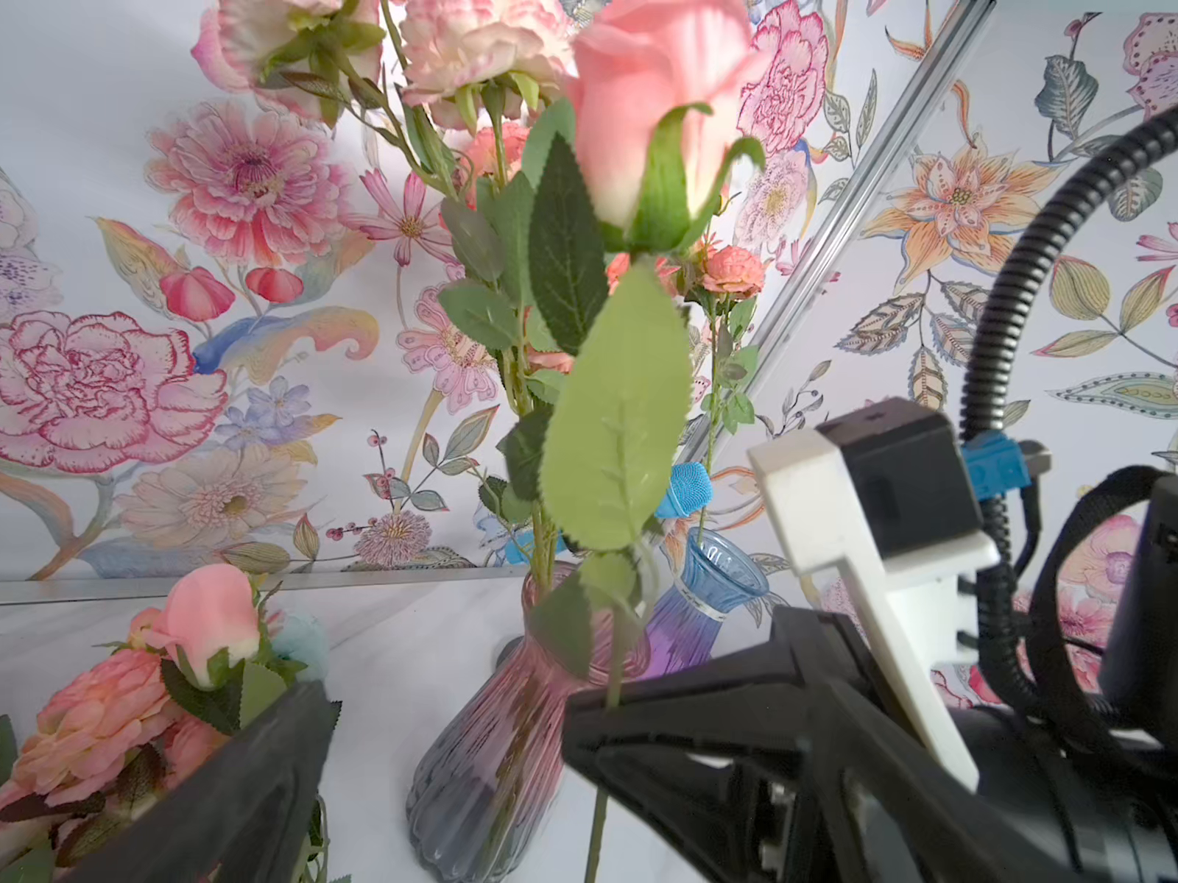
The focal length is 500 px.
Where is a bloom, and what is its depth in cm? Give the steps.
Pixel: (84, 394)
Endpoints: (73, 472), (74, 319)
Apparent span = √((74 - 73)² + (472 - 319)²) = 153 px
True span ≈ 11.6 cm
Depth = focal length · true span / apparent span = 500 · 11.6 / 153 = 37.9 cm
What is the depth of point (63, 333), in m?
0.341
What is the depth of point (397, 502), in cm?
57.4
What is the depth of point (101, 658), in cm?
36.5
